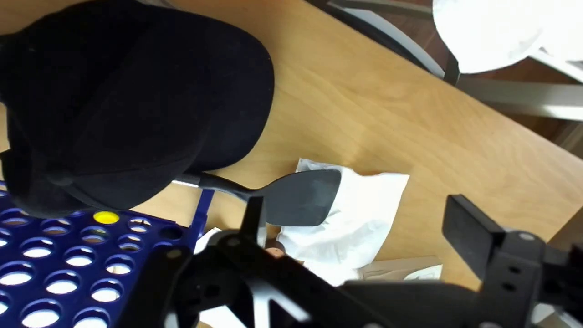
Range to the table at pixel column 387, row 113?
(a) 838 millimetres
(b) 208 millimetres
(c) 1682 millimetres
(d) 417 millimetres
d
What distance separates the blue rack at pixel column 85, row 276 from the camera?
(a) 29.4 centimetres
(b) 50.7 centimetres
a
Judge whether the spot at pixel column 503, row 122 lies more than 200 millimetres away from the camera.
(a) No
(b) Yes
b
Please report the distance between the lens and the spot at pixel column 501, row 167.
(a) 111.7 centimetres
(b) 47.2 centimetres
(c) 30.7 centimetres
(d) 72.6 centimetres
b
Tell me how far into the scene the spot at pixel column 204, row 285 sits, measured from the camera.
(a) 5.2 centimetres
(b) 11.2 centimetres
b
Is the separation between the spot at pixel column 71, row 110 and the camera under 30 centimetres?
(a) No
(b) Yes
b
